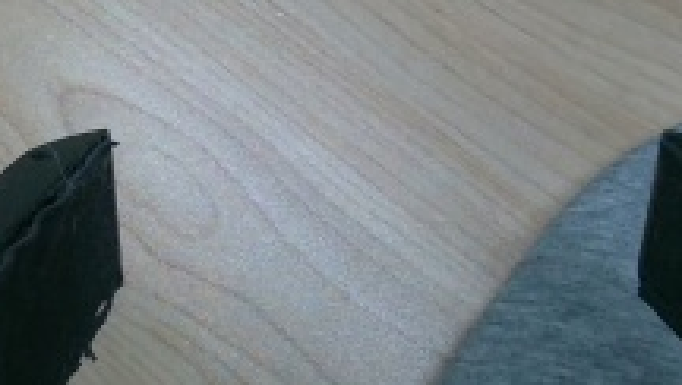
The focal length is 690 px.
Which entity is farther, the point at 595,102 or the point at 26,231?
the point at 595,102

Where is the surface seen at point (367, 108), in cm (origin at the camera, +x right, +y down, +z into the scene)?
(0.5, -1.8, 14.2)

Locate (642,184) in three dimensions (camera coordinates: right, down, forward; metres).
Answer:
(0.056, -0.002, 0.131)

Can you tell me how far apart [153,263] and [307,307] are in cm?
3.0

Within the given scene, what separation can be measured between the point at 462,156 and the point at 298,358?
0.050 m

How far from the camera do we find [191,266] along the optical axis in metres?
0.129

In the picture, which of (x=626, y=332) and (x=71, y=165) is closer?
(x=71, y=165)

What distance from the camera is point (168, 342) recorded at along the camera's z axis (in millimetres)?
124

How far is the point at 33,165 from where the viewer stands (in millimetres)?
79

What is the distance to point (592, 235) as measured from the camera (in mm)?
126

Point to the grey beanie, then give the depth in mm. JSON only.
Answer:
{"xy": [667, 377], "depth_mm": 117}

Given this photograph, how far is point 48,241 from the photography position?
0.072 m

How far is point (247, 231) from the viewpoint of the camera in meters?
0.132

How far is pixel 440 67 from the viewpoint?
14.6cm

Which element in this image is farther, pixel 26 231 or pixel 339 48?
pixel 339 48

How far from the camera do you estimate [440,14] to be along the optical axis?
15.1 centimetres

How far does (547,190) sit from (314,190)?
0.046m

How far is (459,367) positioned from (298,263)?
1.35 inches
